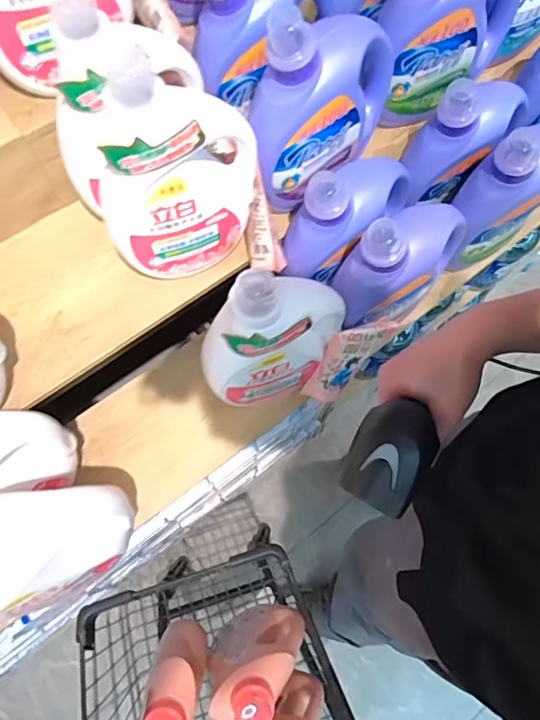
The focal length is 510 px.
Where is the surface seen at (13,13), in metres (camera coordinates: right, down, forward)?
(-0.290, -0.391, 0.574)

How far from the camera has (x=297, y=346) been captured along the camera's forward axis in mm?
681

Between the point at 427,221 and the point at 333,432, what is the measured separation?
977 millimetres

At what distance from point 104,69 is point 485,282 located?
3.334 ft

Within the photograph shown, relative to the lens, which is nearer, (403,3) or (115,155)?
(115,155)

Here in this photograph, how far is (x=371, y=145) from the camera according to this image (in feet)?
2.84

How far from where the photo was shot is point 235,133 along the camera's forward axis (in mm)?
596

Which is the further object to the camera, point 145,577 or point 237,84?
point 145,577

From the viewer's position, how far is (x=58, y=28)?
533 mm

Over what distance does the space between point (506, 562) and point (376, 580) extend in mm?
417

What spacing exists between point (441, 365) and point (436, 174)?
1.557 ft

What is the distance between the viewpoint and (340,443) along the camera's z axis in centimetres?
159.3

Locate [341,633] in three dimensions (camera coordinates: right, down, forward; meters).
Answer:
(0.188, 0.720, 1.340)

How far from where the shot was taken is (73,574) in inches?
23.24

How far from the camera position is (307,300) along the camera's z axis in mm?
636

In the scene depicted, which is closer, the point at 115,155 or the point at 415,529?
the point at 115,155

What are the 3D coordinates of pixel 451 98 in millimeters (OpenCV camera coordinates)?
(252, -363, 704)

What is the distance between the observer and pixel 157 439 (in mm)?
819

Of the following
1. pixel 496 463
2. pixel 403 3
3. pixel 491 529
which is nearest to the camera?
pixel 491 529

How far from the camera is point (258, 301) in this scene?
21.70 inches

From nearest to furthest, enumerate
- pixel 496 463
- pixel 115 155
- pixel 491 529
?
pixel 491 529, pixel 496 463, pixel 115 155

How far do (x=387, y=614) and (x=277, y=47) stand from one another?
73.1cm

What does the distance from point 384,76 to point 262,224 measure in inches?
10.90
